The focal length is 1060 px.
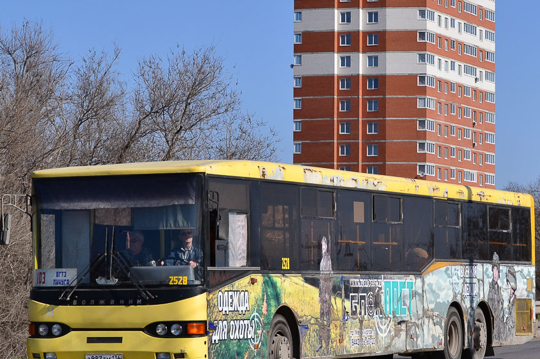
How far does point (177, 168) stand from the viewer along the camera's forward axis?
45.6ft

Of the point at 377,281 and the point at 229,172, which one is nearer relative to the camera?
the point at 229,172

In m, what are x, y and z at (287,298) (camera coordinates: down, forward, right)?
(1.73, 15.32, 0.25)

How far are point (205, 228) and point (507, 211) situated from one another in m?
10.0

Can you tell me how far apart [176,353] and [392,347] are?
18.4 ft

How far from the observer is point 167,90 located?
3401 cm

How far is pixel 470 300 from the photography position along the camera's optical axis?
20.5 meters

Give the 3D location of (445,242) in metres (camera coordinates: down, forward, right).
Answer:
(1.18, 19.74, 3.28)

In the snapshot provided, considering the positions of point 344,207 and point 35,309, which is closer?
point 35,309

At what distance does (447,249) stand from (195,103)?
1570 centimetres

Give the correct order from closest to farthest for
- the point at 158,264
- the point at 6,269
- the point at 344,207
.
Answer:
the point at 158,264, the point at 344,207, the point at 6,269

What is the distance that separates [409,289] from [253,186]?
16.2 feet

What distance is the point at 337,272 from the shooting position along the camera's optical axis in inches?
654

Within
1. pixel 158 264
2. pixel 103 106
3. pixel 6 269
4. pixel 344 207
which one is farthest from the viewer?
pixel 103 106

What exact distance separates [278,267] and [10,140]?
14.1 m

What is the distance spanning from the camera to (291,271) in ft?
50.8

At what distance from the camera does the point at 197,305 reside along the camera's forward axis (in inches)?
532

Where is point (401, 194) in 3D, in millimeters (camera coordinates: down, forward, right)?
(262, 18487, 2297)

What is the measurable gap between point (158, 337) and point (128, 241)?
1324mm

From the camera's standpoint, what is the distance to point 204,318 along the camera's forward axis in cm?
1355

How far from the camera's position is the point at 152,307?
1356 centimetres

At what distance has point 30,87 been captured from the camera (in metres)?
31.4

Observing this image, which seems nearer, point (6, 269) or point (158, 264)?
point (158, 264)
